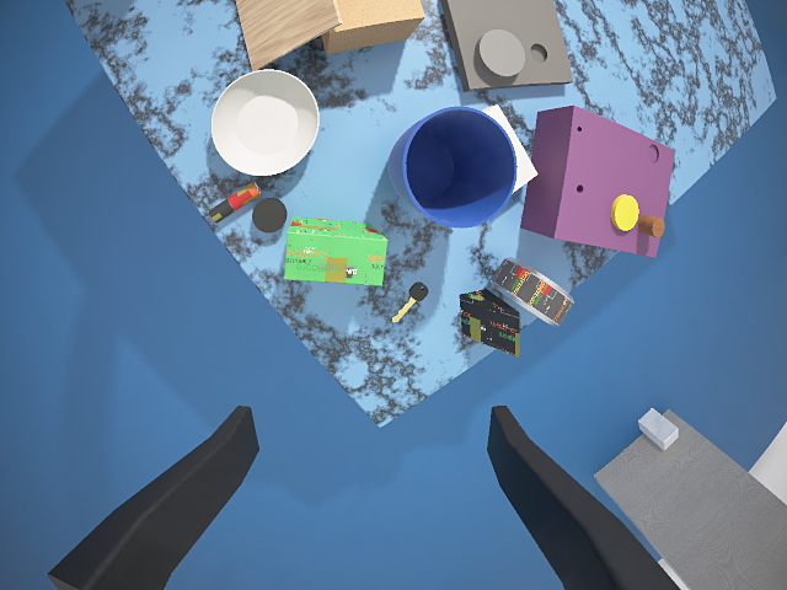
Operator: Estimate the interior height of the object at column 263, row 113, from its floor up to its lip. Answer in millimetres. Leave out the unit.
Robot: 20
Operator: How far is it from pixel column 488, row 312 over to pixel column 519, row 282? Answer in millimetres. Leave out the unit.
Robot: 50
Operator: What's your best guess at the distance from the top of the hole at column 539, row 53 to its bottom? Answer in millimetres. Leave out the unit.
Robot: 7
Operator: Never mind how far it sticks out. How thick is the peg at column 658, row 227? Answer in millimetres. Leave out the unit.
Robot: 22
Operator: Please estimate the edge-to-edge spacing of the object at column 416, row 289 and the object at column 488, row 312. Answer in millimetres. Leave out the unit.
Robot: 36
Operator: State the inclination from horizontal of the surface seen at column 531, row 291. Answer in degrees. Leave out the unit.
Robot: 38
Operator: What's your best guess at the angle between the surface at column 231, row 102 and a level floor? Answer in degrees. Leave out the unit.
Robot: 46
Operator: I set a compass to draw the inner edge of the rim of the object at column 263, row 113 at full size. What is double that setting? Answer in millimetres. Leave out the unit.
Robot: 91
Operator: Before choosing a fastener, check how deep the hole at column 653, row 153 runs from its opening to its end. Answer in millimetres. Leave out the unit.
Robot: 3
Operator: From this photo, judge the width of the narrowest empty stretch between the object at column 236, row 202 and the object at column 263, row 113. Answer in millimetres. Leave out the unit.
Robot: 13
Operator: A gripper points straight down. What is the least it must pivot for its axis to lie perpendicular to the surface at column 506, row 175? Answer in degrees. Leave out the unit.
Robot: 89
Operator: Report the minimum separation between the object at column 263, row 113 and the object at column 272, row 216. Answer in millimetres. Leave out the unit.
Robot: 24
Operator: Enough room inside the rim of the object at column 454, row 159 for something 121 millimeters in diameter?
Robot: No.
